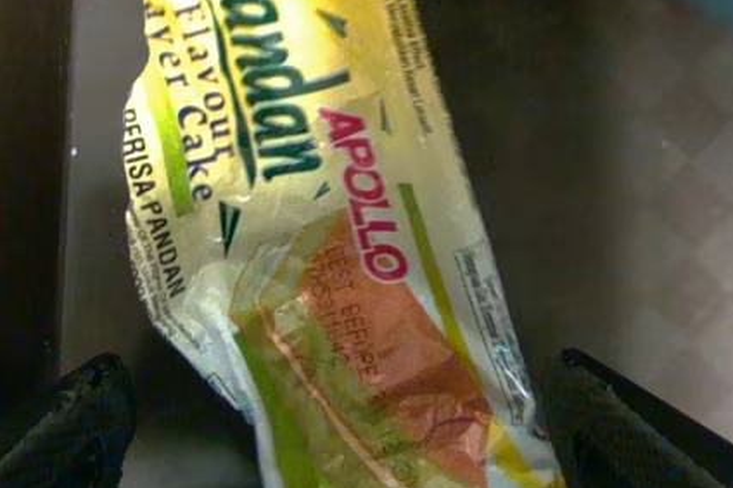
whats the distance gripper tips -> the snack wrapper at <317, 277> It's 2.3 cm.
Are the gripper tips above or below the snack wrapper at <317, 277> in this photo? The gripper tips appear below the snack wrapper at <317, 277> in the photo.
